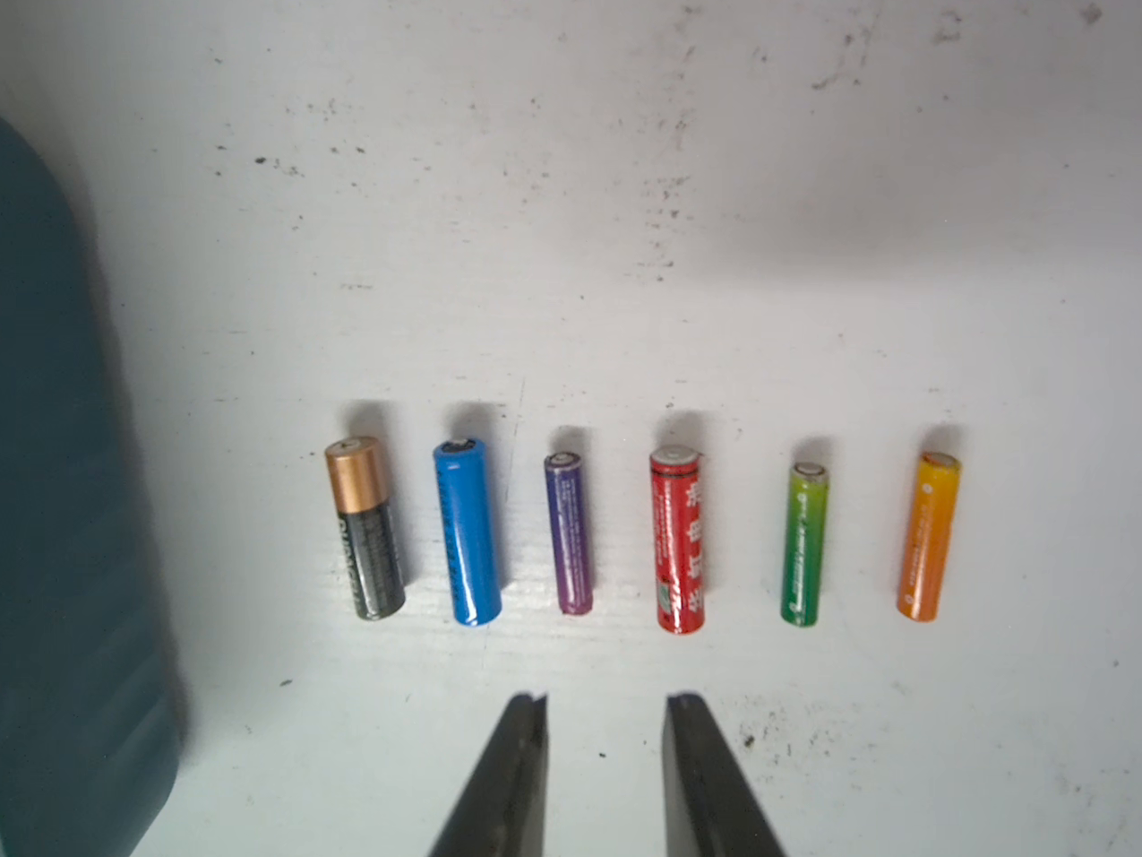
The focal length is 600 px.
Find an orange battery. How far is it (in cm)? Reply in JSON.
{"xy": [939, 468], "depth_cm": 15.5}
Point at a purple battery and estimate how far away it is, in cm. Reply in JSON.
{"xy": [562, 464], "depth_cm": 16.1}
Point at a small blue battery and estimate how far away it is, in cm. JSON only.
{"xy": [460, 457], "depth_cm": 15.8}
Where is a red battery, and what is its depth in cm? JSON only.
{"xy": [675, 464], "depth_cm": 15.5}
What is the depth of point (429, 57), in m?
0.144
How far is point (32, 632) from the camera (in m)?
0.139
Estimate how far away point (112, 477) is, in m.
0.167
